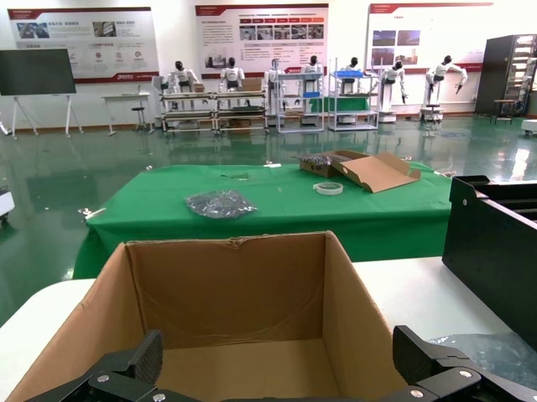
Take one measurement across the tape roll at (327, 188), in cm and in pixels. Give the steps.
Physical size ≈ 9.9 cm
Edge pixels: (313, 188), (342, 188)
Size in the image = 342 − 313 = 29 px
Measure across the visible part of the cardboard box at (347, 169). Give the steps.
Physical size ≈ 44.1 cm
Edge pixels: (300, 167), (420, 174)
Size in the image = √((420 − 300)² + (174 − 167)²) = 120 px
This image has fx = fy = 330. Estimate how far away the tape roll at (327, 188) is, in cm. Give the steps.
Distance = focal length × physical size / size in the image = 330 × 9.9 / 29 = 112.7 cm
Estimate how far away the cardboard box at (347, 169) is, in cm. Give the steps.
Distance = focal length × physical size / size in the image = 330 × 44.1 / 120 = 121.3 cm
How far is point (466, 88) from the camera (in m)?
7.037
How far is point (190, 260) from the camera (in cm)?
38.0
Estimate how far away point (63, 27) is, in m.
6.212
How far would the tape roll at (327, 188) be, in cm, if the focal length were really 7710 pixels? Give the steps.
Distance = focal length × physical size / size in the image = 7710 × 9.9 / 29 = 2632.0 cm
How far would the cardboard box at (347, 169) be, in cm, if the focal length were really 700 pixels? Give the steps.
Distance = focal length × physical size / size in the image = 700 × 44.1 / 120 = 257.2 cm
